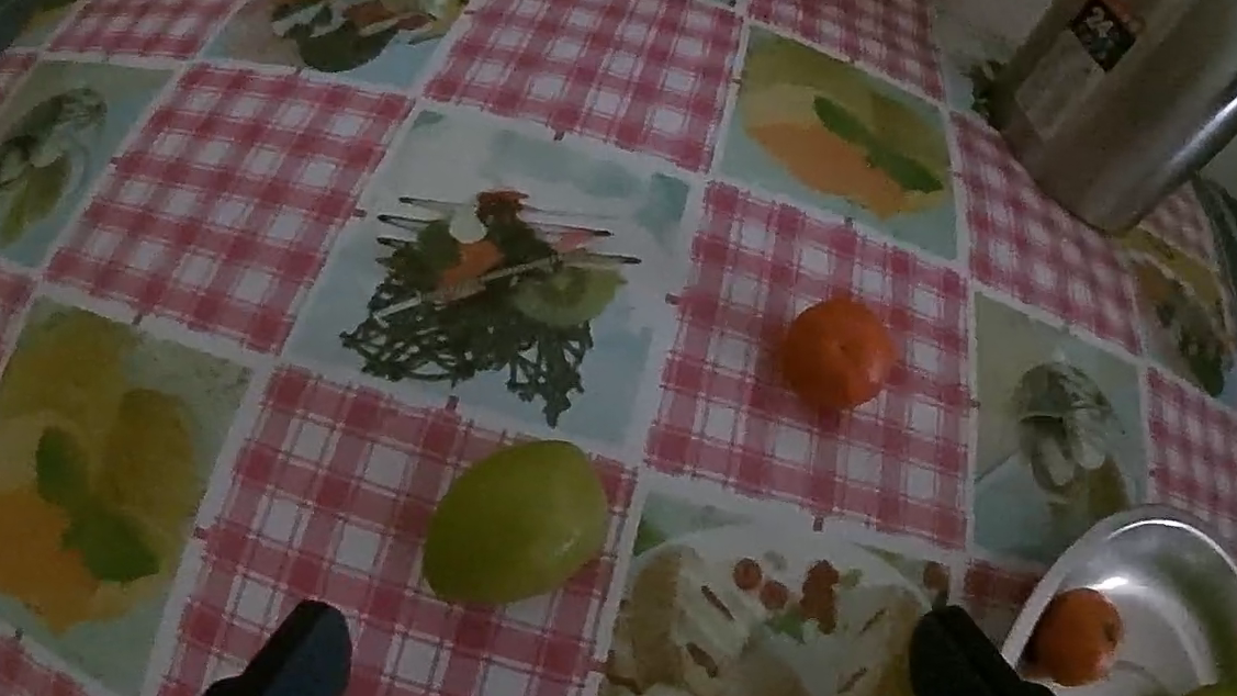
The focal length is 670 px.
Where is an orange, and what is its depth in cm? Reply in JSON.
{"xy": [838, 350], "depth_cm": 20.6}
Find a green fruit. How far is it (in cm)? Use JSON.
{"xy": [517, 535], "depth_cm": 16.3}
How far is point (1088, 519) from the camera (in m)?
0.234
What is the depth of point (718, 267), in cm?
24.2
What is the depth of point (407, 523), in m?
0.190
